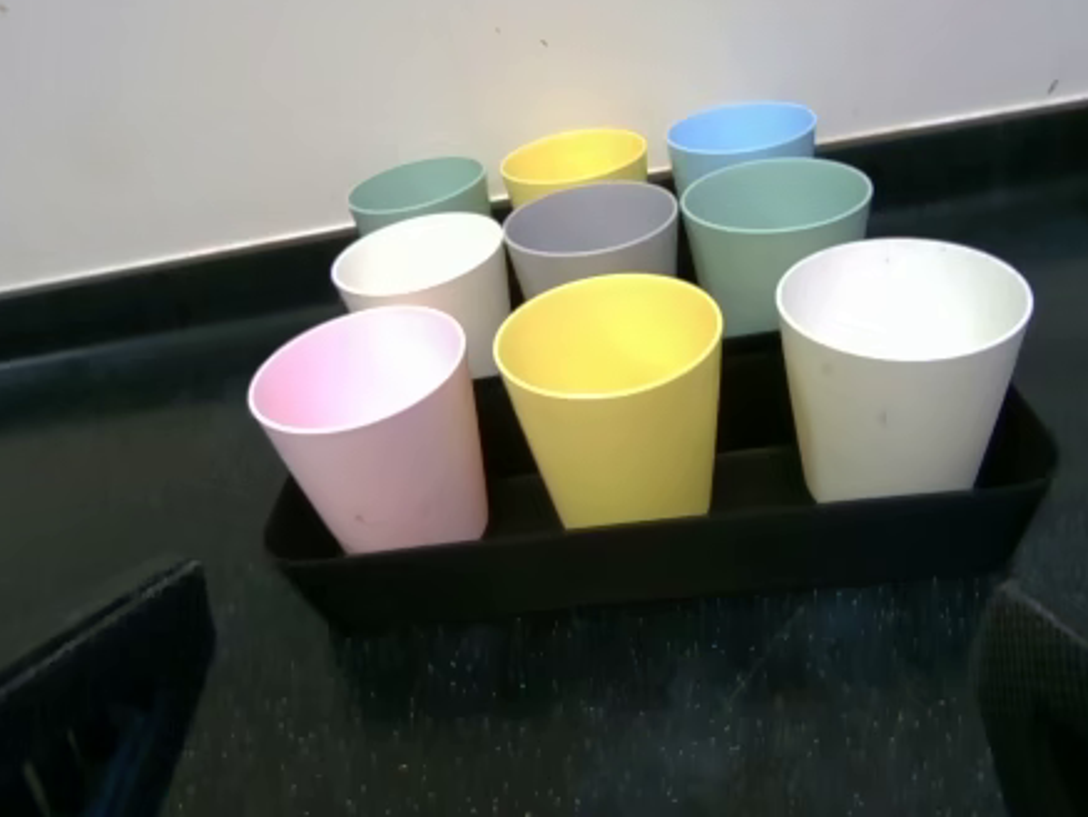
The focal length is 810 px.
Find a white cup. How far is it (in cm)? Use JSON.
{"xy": [905, 369], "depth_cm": 22.6}
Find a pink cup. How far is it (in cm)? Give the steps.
Location: (372, 429)
Opposite edges: (273, 446), (475, 416)
Apparent span = √((475 − 273)² + (446 − 416)²) = 204 px
Physical span ≈ 6.8 cm
Depth = focal length × physical span / apparent span = 810 × 6.8 / 204 = 27.0 cm
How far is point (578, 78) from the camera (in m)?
0.444
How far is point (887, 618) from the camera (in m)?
0.255
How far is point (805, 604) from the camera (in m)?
0.266
